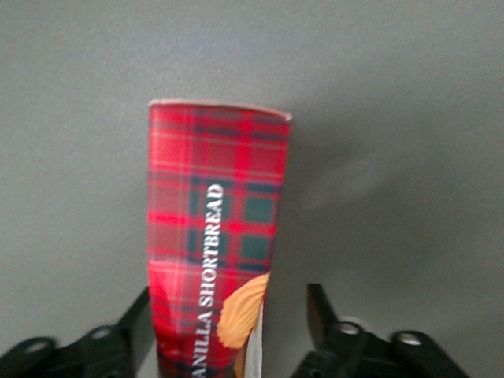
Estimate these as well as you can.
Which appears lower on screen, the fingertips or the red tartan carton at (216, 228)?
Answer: the fingertips
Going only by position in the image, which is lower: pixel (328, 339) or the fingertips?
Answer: pixel (328, 339)
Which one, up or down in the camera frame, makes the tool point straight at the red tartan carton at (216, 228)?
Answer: up
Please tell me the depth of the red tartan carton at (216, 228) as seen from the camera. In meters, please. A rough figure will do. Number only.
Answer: 0.09
